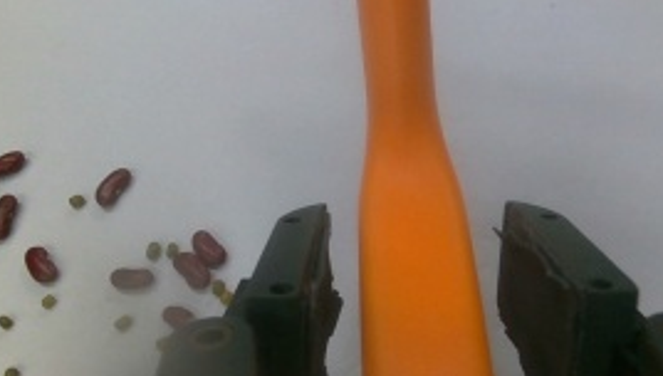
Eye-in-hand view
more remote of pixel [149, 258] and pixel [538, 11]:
pixel [538, 11]
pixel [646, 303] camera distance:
6.0 inches
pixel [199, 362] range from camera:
2.5 inches
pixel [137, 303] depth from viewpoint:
7.0 inches
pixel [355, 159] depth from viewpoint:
7.6 inches
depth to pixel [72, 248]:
7.6 inches
